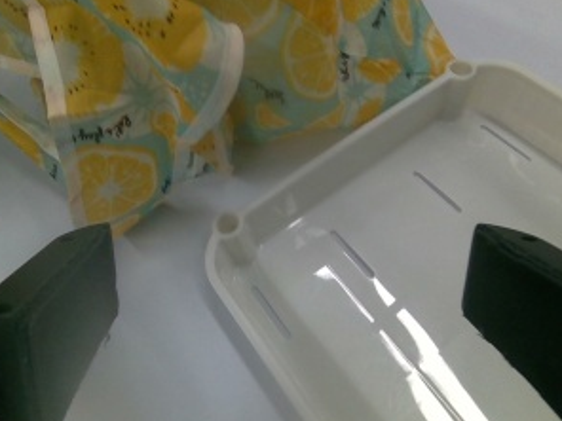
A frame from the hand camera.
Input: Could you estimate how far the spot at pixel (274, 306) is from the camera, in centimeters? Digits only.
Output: 22.3
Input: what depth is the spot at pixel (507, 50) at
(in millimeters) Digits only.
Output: 298
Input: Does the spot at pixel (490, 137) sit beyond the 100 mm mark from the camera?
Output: yes
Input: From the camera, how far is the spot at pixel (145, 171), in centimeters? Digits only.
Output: 19.7
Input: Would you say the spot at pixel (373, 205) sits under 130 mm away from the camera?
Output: no
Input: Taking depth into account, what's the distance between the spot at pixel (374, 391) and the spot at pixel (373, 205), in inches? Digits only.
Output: 4.0
